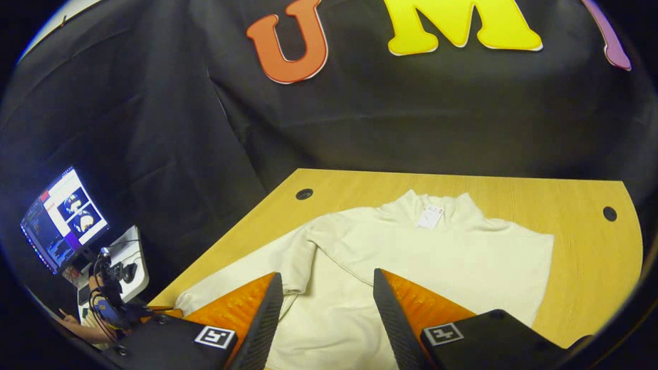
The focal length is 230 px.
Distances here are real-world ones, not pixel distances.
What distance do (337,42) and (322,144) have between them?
1.251 feet

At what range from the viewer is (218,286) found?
16.69 inches

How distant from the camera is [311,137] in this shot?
76.6 centimetres

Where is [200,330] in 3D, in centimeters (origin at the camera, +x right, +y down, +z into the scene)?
(-5.1, 6.7, 6.3)

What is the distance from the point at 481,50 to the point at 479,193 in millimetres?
388

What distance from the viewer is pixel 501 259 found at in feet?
0.941

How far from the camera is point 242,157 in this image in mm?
952

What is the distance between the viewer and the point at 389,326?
0.315 ft

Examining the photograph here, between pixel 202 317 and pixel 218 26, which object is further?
pixel 218 26

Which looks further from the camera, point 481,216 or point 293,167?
point 293,167

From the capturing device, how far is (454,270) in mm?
314

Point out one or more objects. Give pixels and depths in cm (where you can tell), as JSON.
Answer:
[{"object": "lit monitor", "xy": [63, 218]}, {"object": "wooden table", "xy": [591, 229]}, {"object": "cream long-sleeved garment", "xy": [441, 258], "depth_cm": 34.6}]

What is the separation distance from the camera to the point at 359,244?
0.438 m

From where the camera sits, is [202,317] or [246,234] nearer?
[202,317]

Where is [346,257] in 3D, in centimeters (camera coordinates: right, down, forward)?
(3.3, 15.6, 41.6)

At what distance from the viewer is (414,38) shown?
400 mm

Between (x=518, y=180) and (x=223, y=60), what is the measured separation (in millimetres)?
1135

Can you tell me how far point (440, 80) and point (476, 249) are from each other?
420mm
